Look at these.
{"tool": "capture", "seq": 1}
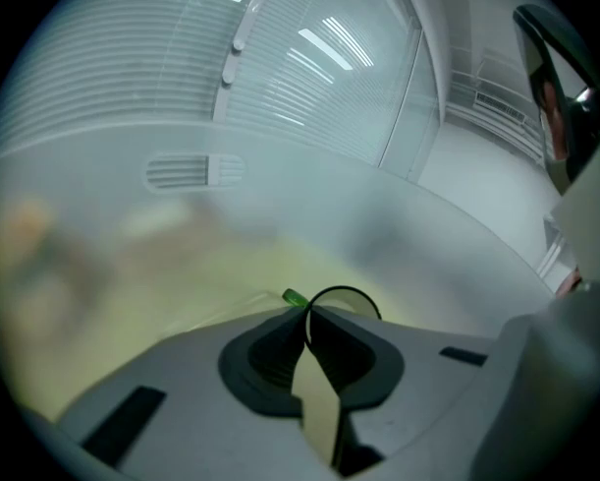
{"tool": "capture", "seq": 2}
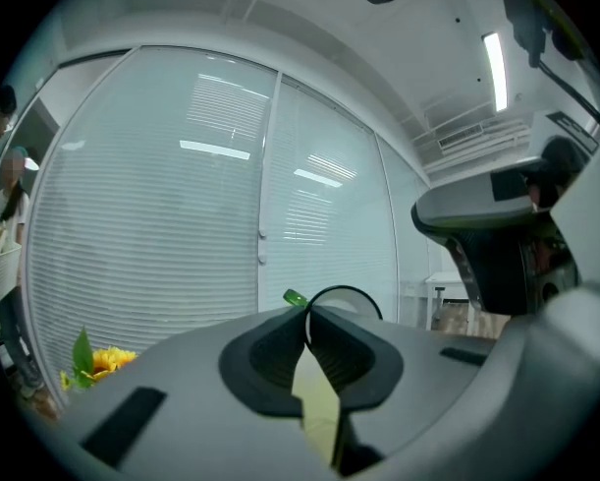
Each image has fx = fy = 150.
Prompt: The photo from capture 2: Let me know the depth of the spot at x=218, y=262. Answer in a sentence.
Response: In camera coordinates, the spot at x=218, y=262 has a depth of 45.7 centimeters.

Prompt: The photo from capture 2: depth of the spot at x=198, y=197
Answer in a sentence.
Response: The range from the camera to the spot at x=198, y=197 is 43.4 centimeters.

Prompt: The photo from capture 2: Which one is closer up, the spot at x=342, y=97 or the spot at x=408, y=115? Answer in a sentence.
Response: The nearer to the camera, of the spot at x=342, y=97 and the spot at x=408, y=115, is the spot at x=342, y=97.

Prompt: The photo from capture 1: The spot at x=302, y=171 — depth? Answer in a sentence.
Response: The camera is separated from the spot at x=302, y=171 by 54.9 centimeters.

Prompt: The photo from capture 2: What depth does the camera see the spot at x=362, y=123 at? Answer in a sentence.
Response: The distance from the camera to the spot at x=362, y=123 is 97.5 centimeters.

